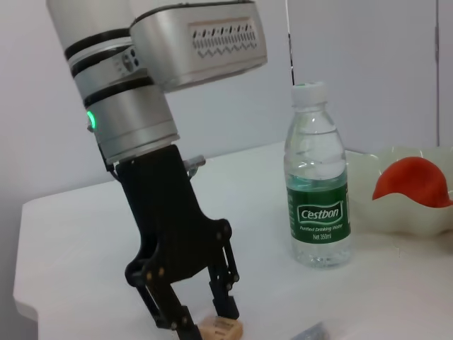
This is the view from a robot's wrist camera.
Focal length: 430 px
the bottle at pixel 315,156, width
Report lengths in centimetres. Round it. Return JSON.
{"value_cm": 6}
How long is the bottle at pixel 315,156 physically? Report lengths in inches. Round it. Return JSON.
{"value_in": 7}
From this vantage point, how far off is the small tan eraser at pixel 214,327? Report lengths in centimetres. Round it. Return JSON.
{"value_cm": 33}
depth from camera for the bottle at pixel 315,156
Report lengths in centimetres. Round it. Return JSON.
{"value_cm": 39}
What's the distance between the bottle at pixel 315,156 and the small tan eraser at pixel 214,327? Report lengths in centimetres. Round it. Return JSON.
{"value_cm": 17}
